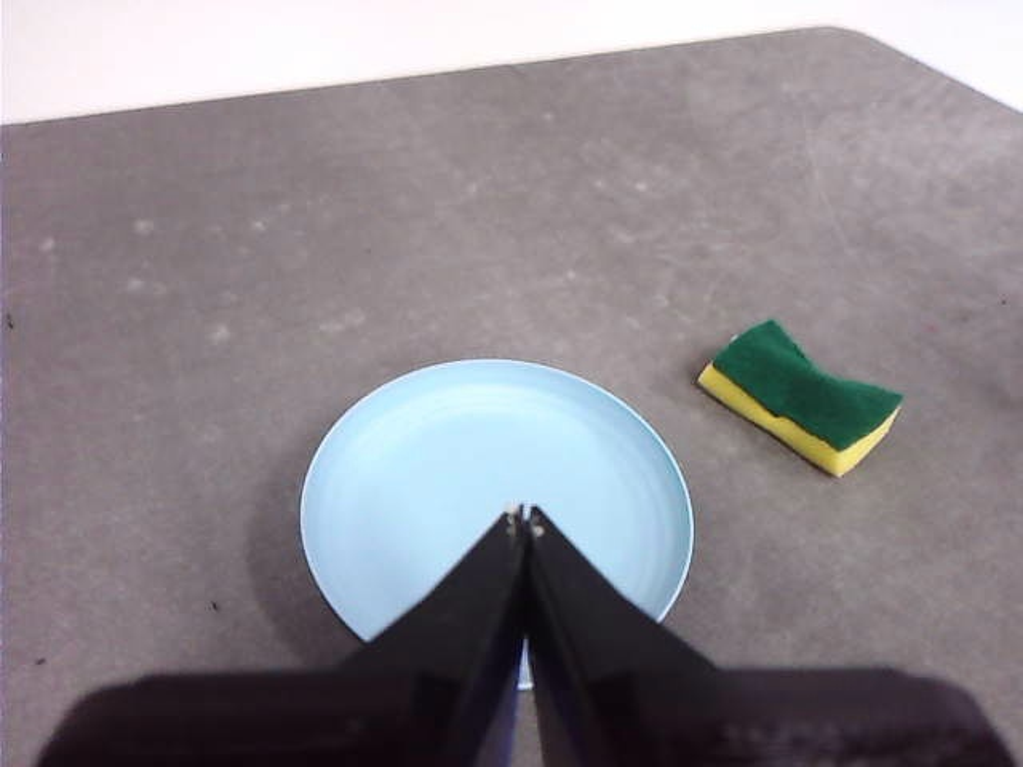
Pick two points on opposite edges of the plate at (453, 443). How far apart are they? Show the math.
True span ~ 20.2 cm
Edge pixels: (301, 508), (683, 481)
Apparent span = sqrt((683 - 301)**2 + (508 - 481)**2) = 383 px
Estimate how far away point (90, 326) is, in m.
0.47
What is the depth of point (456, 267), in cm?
55.5
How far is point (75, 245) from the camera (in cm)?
52.5
